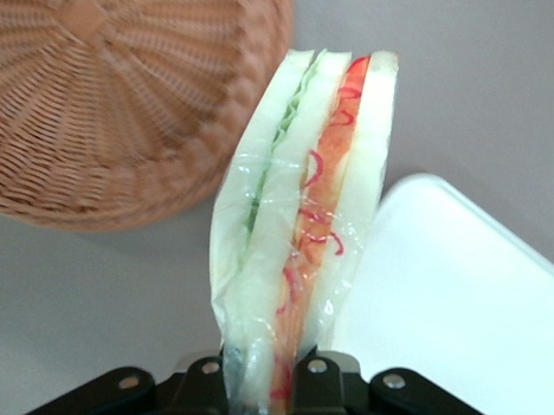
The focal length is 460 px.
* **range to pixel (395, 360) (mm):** 438
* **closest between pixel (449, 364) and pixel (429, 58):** pixel (429, 58)
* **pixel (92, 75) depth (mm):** 345
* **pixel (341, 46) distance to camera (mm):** 351
